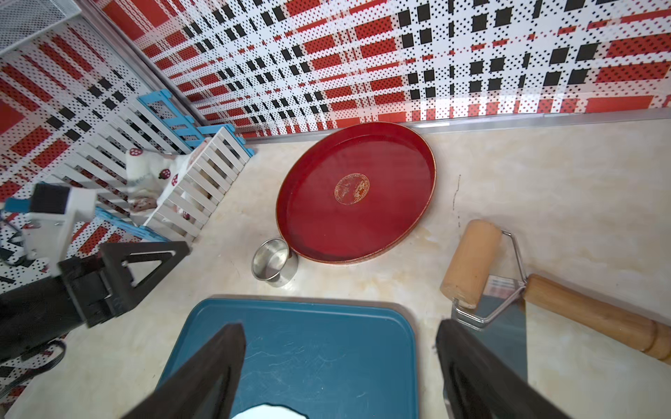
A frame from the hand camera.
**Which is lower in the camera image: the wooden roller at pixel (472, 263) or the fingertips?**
the fingertips

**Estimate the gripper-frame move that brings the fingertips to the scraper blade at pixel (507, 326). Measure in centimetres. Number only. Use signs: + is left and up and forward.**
-18.6, -13.9, 11.4

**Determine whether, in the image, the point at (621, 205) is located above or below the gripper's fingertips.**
above

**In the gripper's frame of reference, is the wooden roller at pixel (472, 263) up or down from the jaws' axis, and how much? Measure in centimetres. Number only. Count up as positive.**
-8.9

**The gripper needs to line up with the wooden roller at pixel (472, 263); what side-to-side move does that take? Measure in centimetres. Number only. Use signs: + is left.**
-15.4

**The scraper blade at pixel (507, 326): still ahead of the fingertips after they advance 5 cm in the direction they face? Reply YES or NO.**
YES

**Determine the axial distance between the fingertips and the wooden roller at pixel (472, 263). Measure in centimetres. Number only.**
15.4

